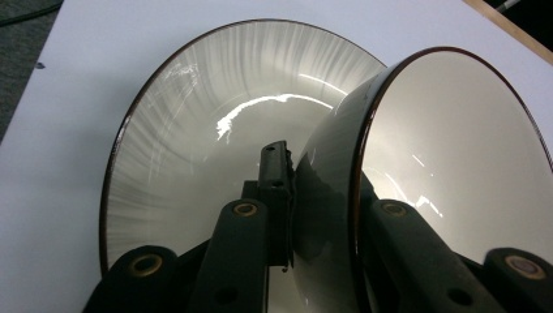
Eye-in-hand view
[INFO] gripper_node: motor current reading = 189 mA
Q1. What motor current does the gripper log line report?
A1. The log line reports a motor current of 189 mA.

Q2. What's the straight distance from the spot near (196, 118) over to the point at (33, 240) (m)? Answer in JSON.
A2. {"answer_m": 0.069}

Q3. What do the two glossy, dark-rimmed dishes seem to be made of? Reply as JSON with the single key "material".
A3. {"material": "glazed ceramic"}

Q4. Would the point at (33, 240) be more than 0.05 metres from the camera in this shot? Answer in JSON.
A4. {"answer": true}

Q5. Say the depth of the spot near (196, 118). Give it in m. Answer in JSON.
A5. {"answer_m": 0.119}

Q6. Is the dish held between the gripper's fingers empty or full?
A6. The dish held by the gripper is empty.

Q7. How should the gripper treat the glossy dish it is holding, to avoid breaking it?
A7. Grip gently and lower it slowly.

